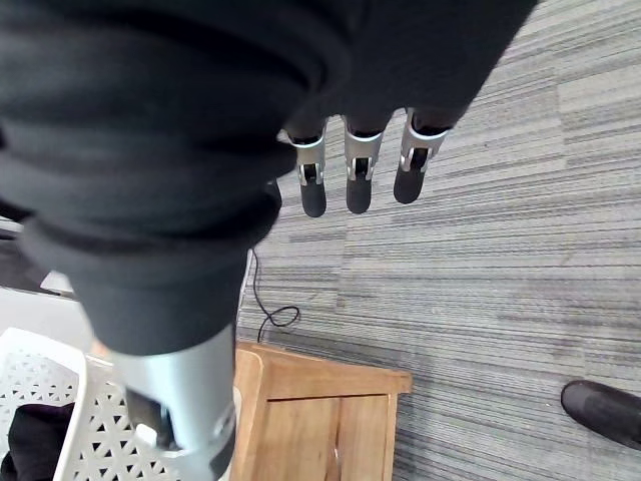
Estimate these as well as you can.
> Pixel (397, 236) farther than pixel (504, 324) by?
about 18.9 cm
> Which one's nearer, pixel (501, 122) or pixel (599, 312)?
pixel (599, 312)
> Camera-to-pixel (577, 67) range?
about 65.4 cm
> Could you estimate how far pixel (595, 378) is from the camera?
about 51.3 cm
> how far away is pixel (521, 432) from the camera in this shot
about 54.9 cm
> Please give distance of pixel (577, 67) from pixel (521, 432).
about 73.3 cm
